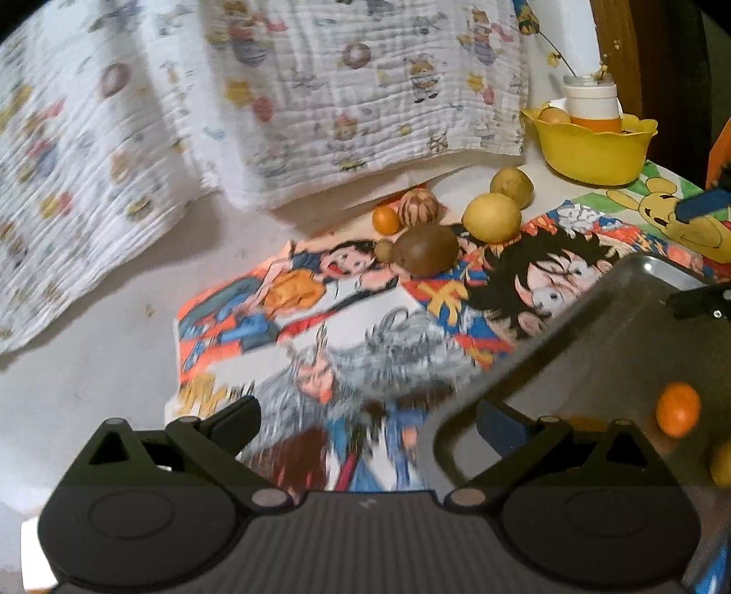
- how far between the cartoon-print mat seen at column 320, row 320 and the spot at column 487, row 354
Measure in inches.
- Best guess: 6.2 in.
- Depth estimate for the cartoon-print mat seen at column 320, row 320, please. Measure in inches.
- I'd say 12.5 in.
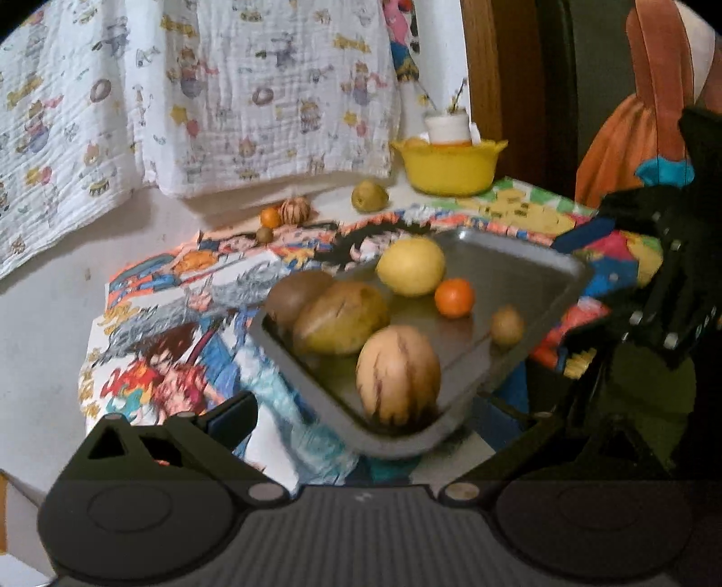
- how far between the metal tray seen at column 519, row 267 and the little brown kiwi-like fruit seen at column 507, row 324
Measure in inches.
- Best guess: 5.8 in.
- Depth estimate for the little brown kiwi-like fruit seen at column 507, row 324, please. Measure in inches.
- I'd say 8.7 in.
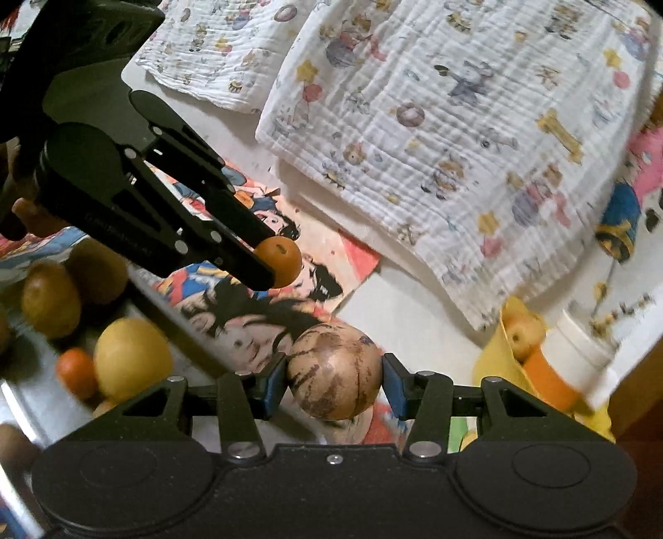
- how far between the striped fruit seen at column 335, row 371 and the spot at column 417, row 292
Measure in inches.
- Best guess: 13.2 in.
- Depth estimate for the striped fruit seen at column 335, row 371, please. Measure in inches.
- I'd say 5.0 in.
